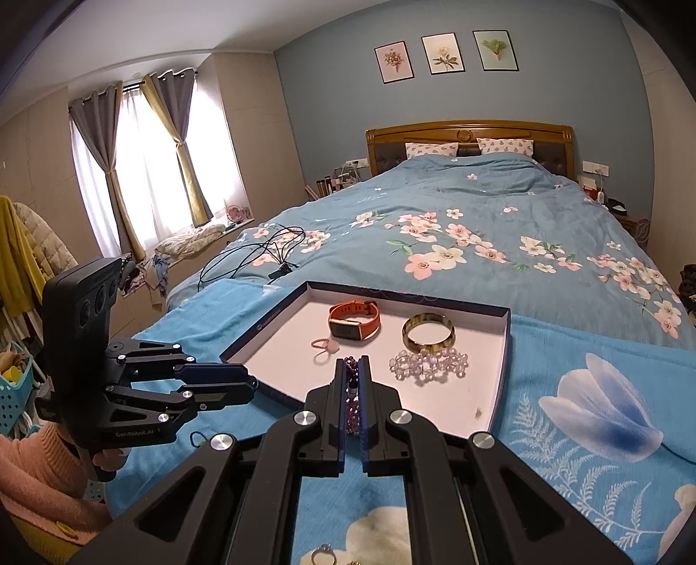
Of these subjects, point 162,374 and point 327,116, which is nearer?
point 162,374

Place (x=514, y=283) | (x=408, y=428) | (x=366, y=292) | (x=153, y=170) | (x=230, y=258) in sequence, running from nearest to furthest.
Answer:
1. (x=408, y=428)
2. (x=366, y=292)
3. (x=514, y=283)
4. (x=230, y=258)
5. (x=153, y=170)

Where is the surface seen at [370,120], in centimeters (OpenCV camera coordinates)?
(19.5, -168.2, 207.2)

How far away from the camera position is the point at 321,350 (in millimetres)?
322

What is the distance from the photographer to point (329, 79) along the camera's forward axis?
1.976 meters

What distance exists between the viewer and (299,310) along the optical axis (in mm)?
408

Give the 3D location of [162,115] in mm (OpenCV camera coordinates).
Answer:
(-1737, -1728, 1556)

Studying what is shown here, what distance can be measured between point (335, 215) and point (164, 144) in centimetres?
212.4

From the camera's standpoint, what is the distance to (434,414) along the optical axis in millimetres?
216

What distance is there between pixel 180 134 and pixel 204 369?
9.004 feet

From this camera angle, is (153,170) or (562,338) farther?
(153,170)

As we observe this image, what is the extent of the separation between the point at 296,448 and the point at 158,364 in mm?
176

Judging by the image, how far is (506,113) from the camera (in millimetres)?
1418

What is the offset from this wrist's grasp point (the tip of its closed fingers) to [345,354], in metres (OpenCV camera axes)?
(-0.006, 0.025, 0.177)

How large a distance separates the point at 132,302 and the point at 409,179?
2.207 m

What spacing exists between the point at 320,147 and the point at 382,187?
148.0 cm

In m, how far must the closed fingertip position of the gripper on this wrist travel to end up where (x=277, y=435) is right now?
0.063

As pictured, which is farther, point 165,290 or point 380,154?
point 380,154

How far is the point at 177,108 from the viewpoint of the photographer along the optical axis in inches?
65.12

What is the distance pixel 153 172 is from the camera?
1767 millimetres

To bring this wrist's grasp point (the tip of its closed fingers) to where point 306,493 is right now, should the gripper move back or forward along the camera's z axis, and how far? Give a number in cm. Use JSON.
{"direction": "forward", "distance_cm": 4.5}

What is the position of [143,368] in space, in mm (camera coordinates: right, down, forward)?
(-168, 55, 165)

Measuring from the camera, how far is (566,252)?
57.2 cm

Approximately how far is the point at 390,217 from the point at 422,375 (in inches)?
25.96

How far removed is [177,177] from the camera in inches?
78.38

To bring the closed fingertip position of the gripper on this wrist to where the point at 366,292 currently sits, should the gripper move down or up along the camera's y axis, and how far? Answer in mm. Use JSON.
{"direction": "up", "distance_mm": 49}

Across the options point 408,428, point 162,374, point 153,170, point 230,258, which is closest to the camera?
point 408,428
